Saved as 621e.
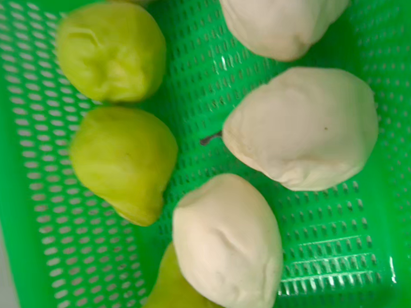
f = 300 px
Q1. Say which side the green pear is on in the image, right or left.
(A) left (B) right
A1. A

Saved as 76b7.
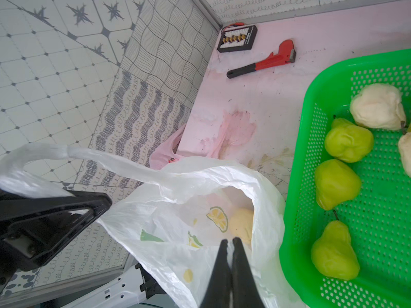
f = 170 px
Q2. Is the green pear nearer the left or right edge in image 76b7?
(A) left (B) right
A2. B

